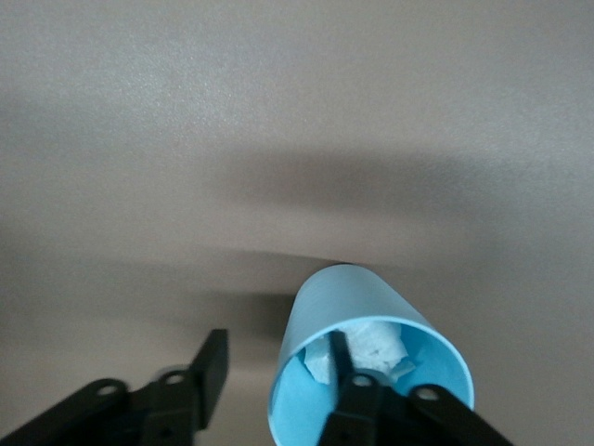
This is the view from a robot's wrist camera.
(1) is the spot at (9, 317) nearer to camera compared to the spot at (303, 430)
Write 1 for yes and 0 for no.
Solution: 0
